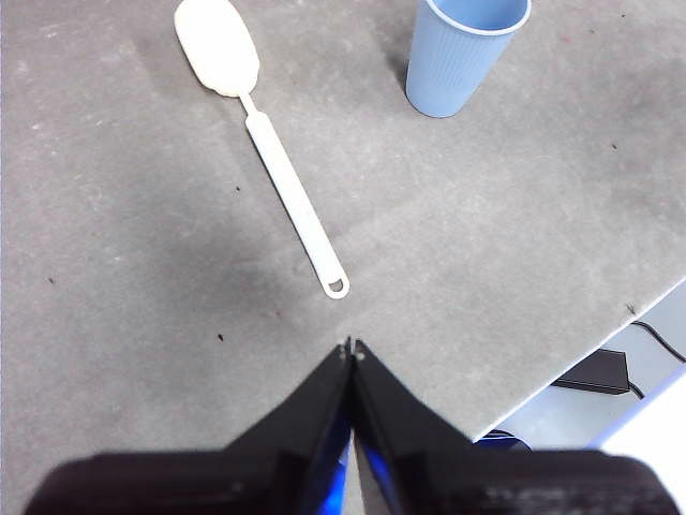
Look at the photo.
> From this vantage point, how far off is the spot at 601,54?
About 50.4 centimetres.
> From this vantage point, how far off is the spot at 334,179?
About 40.2 centimetres.
> From this vantage point, how far off is the spot at 101,175?
About 37.5 centimetres.
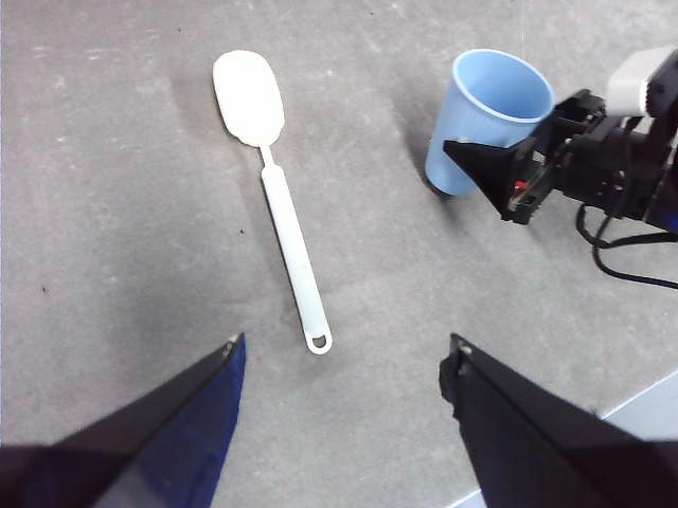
> From this vantage point, how far off is the spot at 176,389?
About 9.8 centimetres.
> From this vantage point, how far off is the spot at 271,68?
About 49.4 centimetres.
> From this vantage point, how far off is the spot at 546,141?
About 37.9 centimetres.
